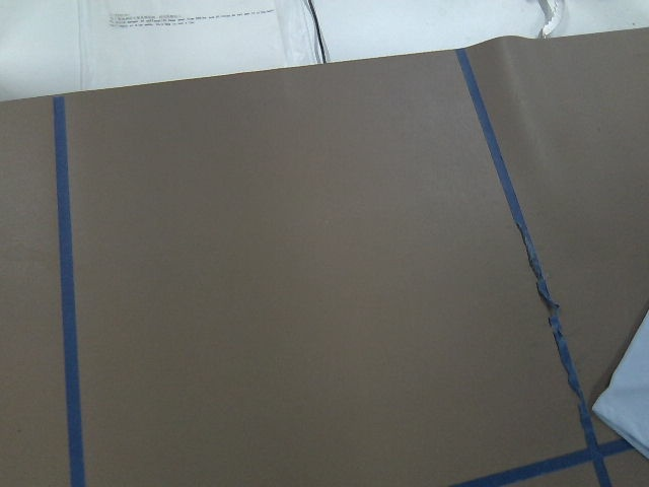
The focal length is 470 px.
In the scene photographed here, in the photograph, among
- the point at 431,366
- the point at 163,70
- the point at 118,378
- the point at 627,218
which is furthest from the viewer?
the point at 163,70

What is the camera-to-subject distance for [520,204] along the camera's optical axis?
451 millimetres

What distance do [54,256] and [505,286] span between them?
1.281ft

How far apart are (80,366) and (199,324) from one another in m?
0.095

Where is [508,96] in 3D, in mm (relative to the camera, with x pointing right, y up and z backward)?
(189, 154, -485)

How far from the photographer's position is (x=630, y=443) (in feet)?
1.294

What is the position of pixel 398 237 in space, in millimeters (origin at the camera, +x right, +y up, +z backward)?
(66, 8, -428)

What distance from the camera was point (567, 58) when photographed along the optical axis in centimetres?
50.8

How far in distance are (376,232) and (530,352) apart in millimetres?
169

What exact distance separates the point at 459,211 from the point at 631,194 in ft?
0.592

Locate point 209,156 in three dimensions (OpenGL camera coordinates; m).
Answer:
(-0.106, 0.082, -0.433)

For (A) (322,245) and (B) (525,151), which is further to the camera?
(B) (525,151)

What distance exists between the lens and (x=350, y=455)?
370 millimetres

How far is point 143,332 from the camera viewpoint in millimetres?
382

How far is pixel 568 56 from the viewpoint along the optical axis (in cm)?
50.8

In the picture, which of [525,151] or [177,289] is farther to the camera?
[525,151]

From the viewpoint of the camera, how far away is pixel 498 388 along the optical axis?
0.398 m

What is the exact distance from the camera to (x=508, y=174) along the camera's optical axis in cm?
45.9

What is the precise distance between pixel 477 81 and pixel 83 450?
1.597 feet

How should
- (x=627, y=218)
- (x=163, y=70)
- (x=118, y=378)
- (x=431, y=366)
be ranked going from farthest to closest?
(x=163, y=70) > (x=627, y=218) > (x=431, y=366) > (x=118, y=378)

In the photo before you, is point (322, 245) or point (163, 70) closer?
point (322, 245)

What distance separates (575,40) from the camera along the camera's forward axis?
51.6 centimetres

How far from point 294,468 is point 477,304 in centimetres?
20.5
